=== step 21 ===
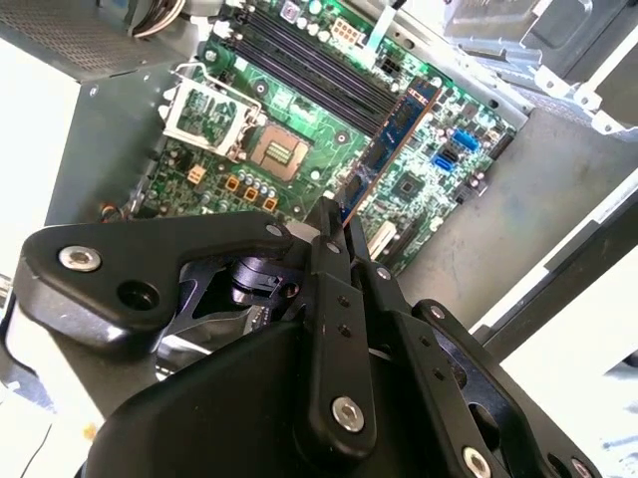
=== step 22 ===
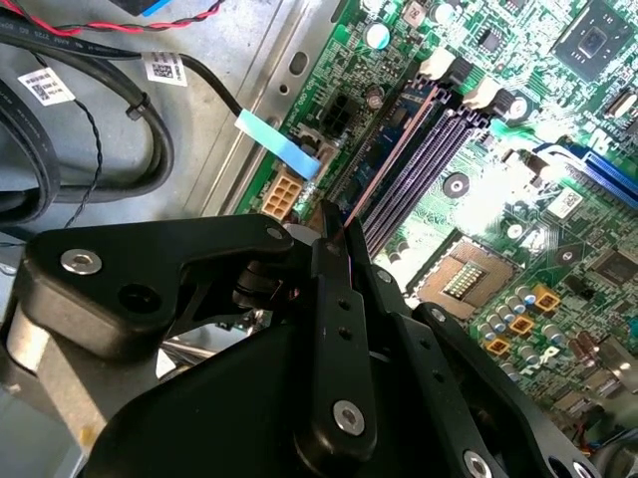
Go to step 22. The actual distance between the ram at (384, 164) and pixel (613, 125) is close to 10.7 centimetres.
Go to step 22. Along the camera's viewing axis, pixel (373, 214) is 17.6 centimetres out.
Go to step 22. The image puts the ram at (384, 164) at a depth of 14.3 centimetres.
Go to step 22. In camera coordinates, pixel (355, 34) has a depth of 14.5 centimetres.
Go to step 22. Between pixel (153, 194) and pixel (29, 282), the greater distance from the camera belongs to pixel (153, 194).
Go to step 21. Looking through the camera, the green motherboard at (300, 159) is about 33.2 centimetres away.
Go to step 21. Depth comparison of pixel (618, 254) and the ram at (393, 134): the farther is pixel (618, 254).
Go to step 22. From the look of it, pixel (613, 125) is 16.7 centimetres from the camera.
